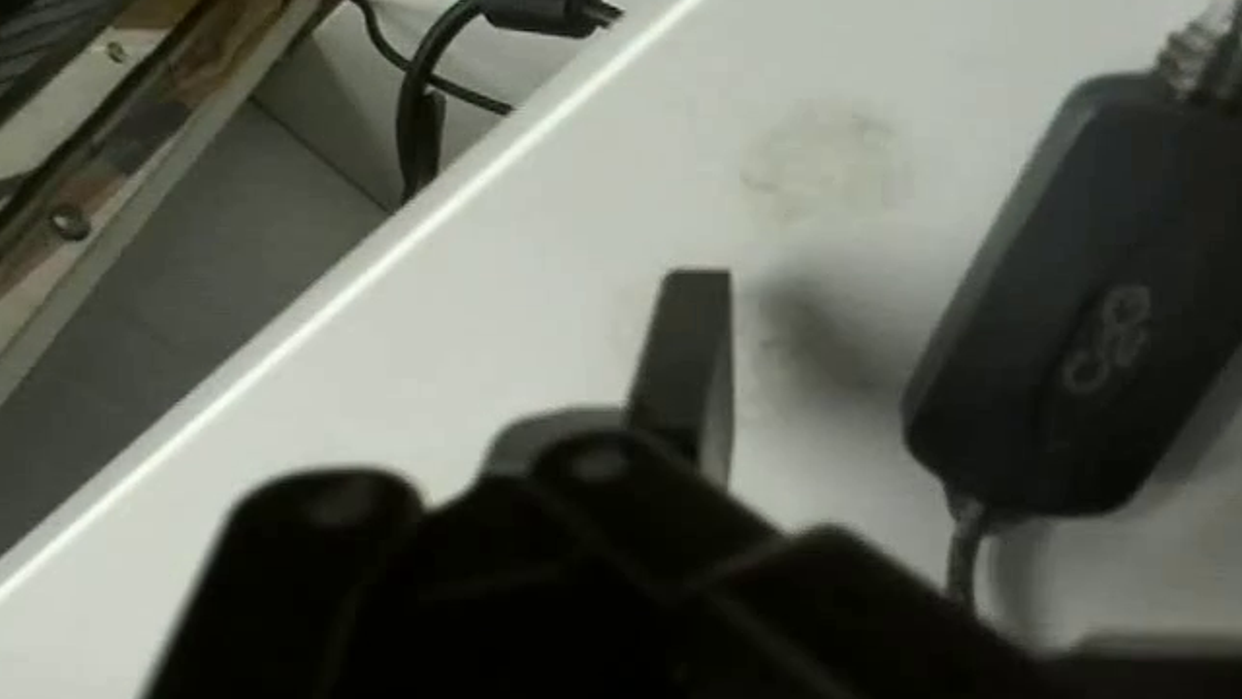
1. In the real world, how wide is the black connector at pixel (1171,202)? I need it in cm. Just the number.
3
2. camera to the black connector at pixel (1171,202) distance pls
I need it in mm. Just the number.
144
